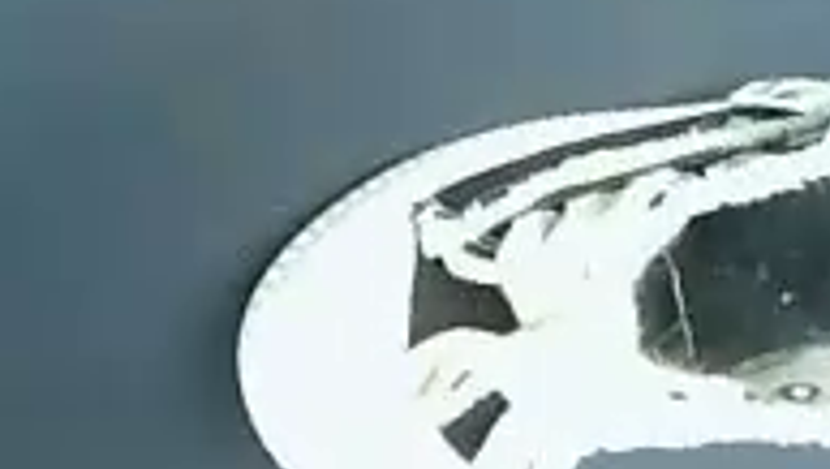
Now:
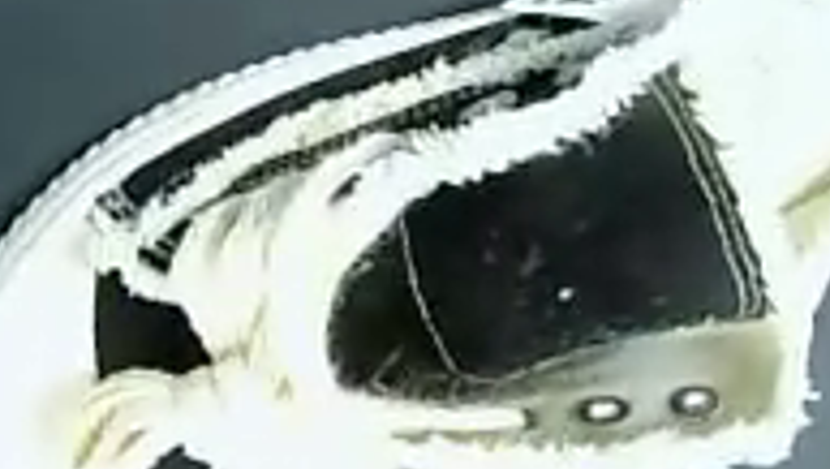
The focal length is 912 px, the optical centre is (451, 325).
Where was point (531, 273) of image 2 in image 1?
[761, 282]
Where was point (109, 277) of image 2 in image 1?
[432, 263]
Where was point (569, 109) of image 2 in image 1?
[814, 159]
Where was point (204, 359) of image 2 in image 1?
[518, 326]
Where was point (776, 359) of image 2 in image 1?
out of view
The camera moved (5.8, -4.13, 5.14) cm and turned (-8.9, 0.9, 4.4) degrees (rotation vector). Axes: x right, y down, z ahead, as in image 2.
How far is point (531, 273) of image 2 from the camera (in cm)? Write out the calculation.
In image 1: (761, 282)
Lens distortion: too large to triangulate
Estimated depth ~ 16.4 cm
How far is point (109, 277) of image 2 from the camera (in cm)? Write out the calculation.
In image 1: (432, 263)
Lens distortion: too large to triangulate
Estimated depth ~ 17.9 cm
